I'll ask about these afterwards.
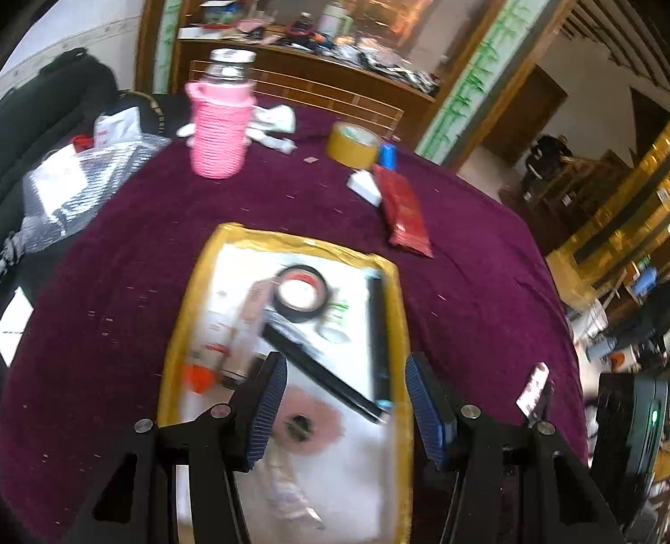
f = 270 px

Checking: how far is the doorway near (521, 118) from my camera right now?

about 127.8 in

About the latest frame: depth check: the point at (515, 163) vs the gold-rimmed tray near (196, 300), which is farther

the point at (515, 163)

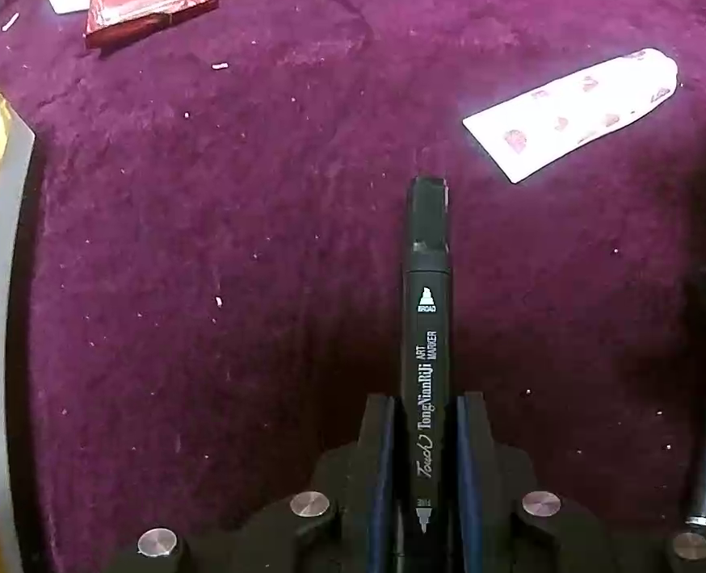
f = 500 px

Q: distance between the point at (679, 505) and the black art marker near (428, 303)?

about 3.9 in

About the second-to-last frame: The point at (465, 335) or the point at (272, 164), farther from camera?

the point at (272, 164)

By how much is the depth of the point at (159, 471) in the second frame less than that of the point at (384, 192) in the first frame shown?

10.3 in

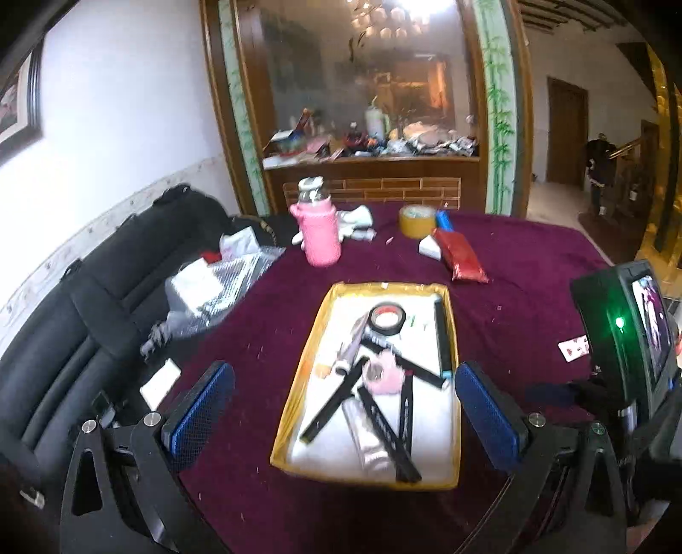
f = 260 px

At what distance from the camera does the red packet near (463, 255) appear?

about 18.9 in

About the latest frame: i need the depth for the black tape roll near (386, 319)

about 15.5 in

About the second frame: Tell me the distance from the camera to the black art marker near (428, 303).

about 5.0 in

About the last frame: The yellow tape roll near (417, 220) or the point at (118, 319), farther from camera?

the point at (118, 319)

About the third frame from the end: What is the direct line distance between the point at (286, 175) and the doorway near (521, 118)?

about 193.8 in

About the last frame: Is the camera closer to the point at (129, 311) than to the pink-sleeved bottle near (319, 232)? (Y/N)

N

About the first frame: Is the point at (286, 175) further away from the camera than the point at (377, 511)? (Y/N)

Y

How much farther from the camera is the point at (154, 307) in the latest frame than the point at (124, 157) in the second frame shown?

27.8 in

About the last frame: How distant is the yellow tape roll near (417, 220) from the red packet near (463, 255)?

about 6.6 in

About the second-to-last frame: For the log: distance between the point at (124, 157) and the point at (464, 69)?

about 6.4 in

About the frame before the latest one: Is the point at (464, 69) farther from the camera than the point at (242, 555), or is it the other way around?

the point at (464, 69)

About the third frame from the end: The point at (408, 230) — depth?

about 14.9 in

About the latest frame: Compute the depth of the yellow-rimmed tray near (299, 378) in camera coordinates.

about 11.8 in

